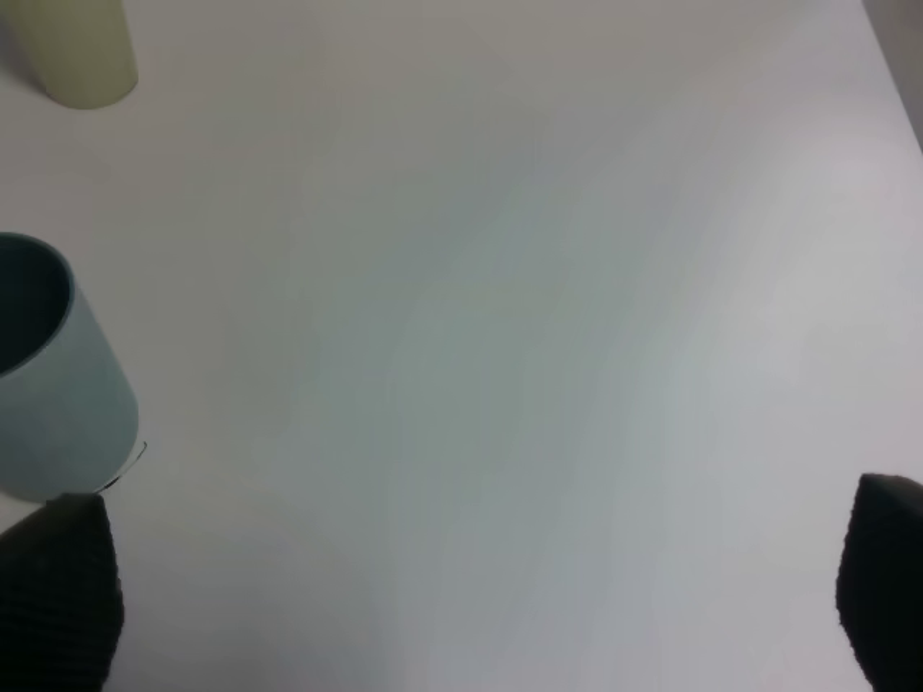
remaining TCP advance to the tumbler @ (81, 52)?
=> 0.331 m
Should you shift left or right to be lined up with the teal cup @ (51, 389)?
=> left
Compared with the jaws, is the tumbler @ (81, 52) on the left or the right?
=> left
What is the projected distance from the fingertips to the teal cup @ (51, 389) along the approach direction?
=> 0.131 m
